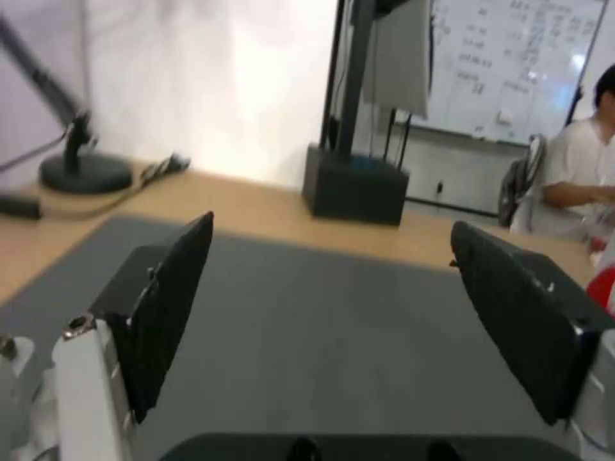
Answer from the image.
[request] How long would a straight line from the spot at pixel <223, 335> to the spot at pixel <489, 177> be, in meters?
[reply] 3.38
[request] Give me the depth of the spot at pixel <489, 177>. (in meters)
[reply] 3.08
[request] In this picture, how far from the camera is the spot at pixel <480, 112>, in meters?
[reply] 2.76
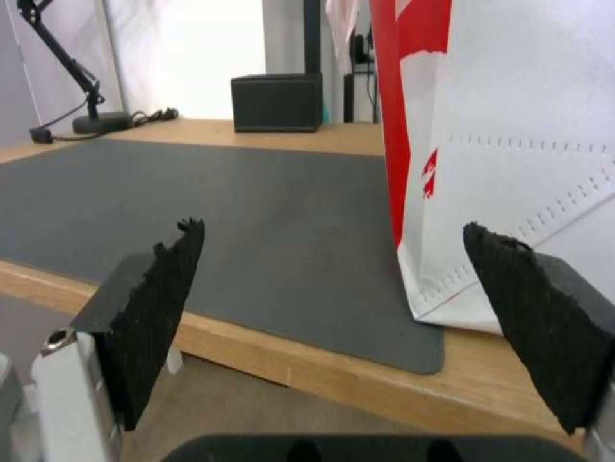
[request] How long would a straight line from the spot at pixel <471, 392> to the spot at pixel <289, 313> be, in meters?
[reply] 0.14
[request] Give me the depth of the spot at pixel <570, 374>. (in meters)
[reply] 0.08
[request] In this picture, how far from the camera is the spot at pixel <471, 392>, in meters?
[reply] 0.21
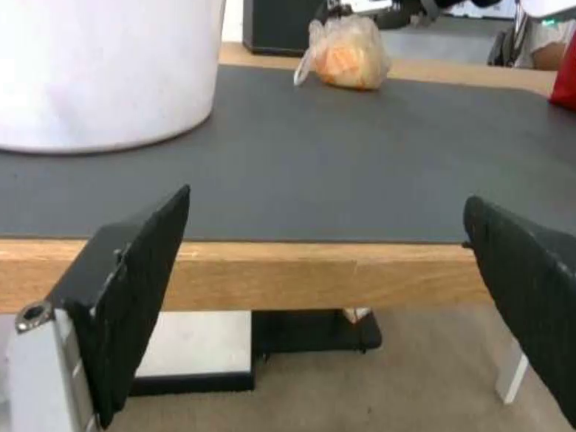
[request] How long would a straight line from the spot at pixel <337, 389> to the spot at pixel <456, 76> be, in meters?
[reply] 0.78
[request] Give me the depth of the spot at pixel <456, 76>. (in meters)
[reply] 0.63
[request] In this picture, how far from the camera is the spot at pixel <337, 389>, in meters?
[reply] 1.12
